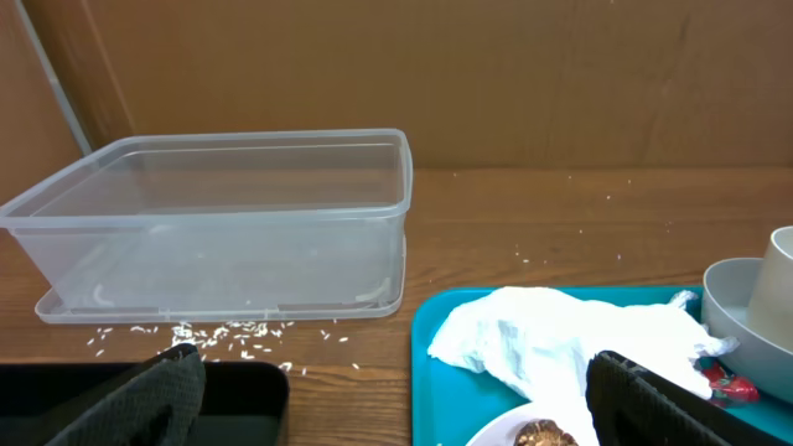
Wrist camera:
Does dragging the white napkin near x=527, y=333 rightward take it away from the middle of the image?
yes
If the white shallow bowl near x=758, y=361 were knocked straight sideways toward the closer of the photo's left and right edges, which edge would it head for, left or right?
right
